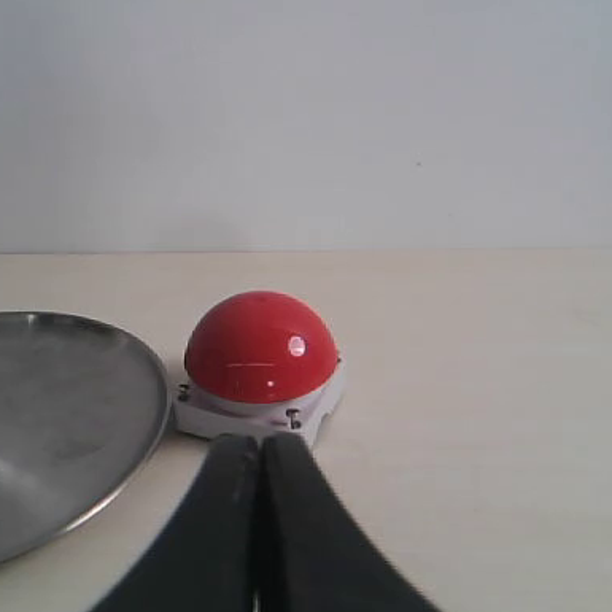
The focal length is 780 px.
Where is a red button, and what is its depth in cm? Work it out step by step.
Location: (259, 348)
Opposite edges: (188, 347), (336, 347)
Size in the image = 336 - 188 = 148 px
Actual size ~ 8.9 cm
Distance = focal length * actual size / size in the image = 780 * 8.9 / 148 = 46.9 cm
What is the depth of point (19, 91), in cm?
67.2
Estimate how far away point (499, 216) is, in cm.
69.8
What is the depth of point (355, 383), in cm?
52.1
